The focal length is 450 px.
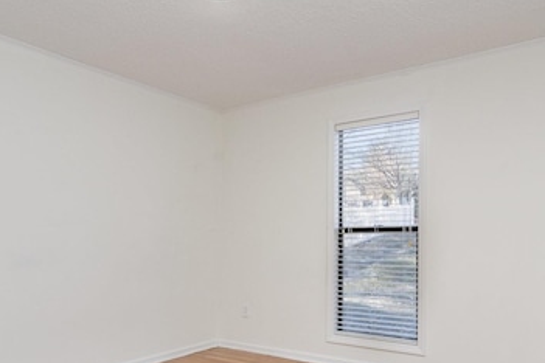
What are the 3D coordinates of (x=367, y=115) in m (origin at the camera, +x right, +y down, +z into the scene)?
(0.82, -0.55, 3.95)

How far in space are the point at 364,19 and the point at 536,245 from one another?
1.91 m

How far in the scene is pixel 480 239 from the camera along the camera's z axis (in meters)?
3.27

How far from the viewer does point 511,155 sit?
323 cm

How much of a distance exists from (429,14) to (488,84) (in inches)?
34.0

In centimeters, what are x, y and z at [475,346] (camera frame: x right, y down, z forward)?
(150, 122, 318)

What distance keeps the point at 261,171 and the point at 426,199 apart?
5.61 ft

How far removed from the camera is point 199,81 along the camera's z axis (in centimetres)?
408

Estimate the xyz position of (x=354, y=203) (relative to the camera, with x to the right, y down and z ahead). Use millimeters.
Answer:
(732, 211, 3995)

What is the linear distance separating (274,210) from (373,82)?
149 cm

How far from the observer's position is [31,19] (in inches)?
119

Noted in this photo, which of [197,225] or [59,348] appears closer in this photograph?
[59,348]

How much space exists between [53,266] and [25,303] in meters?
0.32

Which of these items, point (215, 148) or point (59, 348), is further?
point (215, 148)

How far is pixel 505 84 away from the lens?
3312 mm

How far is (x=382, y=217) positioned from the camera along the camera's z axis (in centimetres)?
381

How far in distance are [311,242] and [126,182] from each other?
1720 mm

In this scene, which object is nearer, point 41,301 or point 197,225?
point 41,301

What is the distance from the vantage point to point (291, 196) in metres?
4.36

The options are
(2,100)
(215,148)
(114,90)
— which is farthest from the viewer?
(215,148)

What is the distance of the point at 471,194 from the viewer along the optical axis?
11.0ft

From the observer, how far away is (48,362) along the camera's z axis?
3.25m

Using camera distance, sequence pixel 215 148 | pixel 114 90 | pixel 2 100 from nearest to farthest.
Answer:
pixel 2 100
pixel 114 90
pixel 215 148
